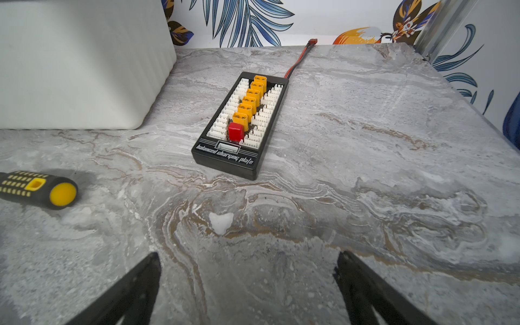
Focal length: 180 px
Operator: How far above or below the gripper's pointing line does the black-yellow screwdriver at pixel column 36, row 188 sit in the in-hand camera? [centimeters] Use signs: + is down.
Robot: -0.2
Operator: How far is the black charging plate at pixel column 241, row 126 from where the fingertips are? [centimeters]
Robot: 12.1
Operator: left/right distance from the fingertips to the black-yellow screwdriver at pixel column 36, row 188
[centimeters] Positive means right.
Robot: -17.5
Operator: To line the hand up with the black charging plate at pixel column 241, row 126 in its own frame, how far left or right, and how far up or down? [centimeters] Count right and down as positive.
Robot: (-1.2, -3.2)
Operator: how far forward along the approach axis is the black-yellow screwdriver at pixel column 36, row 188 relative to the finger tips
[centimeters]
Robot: 5.7
